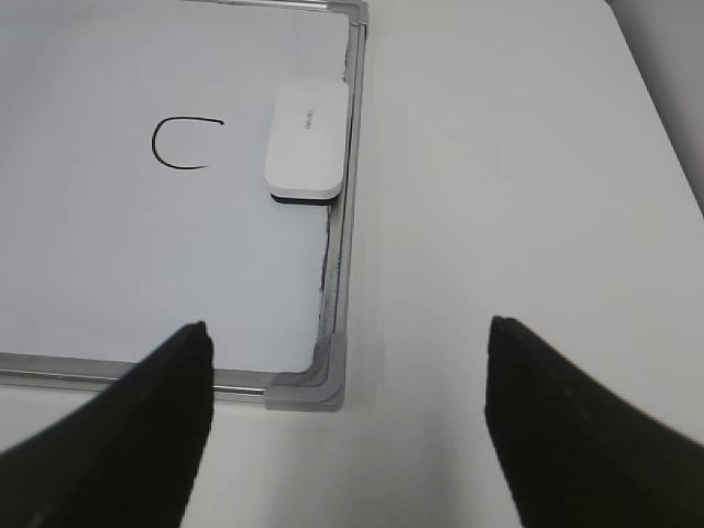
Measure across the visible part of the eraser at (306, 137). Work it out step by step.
True size ≈ 6.2 cm
Edges: (270, 134), (346, 141)
Apparent size = sqrt((346 - 270)^2 + (141 - 134)^2) = 76 px
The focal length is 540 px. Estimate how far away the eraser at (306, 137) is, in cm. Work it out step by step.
Depth = focal length * true size / apparent size = 540 * 6.2 / 76 = 44.1 cm
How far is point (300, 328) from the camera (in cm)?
35.6
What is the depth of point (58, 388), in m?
0.334
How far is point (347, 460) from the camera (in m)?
0.316
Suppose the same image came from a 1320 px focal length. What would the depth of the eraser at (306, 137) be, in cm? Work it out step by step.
Depth = focal length * true size / apparent size = 1320 * 6.2 / 76 = 107.7 cm
